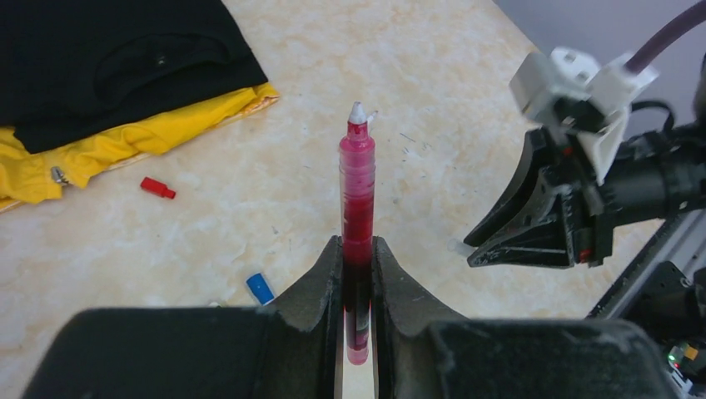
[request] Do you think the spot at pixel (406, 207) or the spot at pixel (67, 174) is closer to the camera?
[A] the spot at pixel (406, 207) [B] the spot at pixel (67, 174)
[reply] B
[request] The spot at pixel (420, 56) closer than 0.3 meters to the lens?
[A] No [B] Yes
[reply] A
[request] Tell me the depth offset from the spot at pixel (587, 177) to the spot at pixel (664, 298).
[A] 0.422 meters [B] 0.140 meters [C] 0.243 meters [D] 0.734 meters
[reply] C
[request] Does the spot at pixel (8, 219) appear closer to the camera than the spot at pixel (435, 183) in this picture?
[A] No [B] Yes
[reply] B
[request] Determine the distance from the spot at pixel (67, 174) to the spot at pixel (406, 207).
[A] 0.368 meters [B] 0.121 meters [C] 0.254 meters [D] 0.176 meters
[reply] A
